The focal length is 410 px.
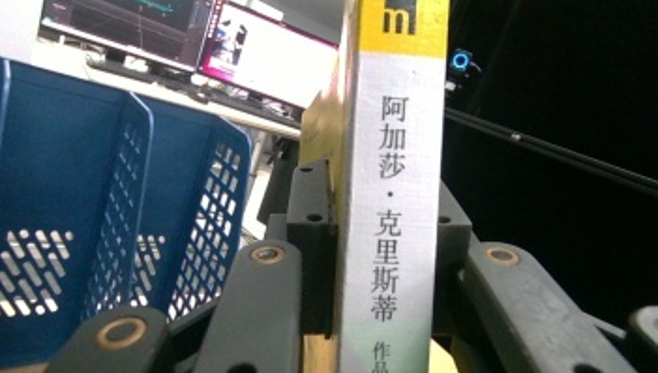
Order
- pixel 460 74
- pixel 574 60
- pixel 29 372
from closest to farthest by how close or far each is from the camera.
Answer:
pixel 29 372
pixel 574 60
pixel 460 74

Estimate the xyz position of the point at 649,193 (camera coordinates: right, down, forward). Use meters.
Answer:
(0.859, 0.020, 1.066)

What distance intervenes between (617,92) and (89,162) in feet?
4.40

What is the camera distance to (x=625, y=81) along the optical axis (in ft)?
3.77

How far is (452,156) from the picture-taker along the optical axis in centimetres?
154.1

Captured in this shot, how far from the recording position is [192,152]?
1.314 feet

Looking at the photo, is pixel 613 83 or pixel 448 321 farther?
pixel 613 83

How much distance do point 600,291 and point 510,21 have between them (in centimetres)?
94.0

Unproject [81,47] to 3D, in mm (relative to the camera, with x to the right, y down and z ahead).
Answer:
(-986, -552, 1647)

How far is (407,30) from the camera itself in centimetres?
7.5

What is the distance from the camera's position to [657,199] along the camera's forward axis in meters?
1.05

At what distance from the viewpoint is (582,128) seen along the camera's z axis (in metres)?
1.22

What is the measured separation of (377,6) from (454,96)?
5.272 ft

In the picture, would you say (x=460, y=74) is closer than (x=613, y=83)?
No

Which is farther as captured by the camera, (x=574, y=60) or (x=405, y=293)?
(x=574, y=60)

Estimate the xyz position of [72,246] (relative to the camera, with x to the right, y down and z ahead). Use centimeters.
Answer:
(-23.1, 5.4, 36.7)

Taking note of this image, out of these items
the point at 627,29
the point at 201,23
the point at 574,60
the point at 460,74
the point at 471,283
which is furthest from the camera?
the point at 201,23

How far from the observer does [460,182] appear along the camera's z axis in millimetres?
1506

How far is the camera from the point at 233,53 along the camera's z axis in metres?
1.94

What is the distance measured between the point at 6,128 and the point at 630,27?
145.1 centimetres

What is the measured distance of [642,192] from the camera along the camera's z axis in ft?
3.55

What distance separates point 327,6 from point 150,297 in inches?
122.48
